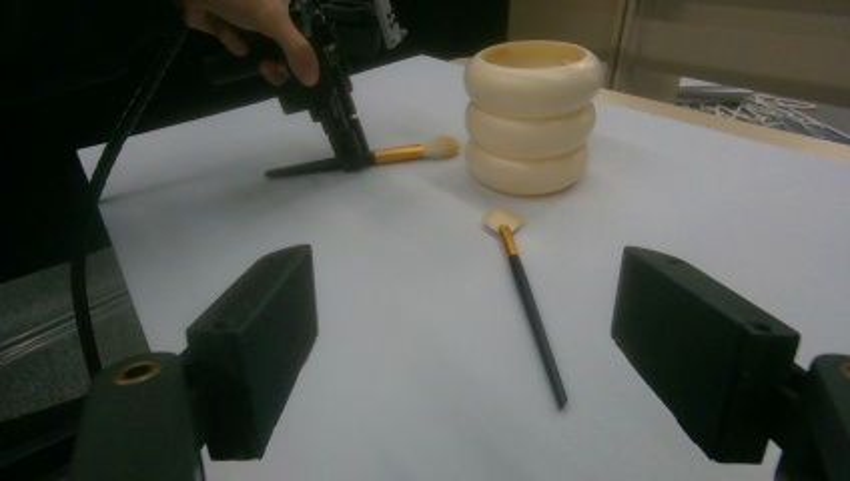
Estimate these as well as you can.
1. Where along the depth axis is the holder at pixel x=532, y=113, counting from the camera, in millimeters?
305 millimeters
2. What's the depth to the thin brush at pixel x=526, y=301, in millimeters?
251 millimeters
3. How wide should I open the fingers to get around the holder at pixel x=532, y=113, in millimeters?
96 millimeters
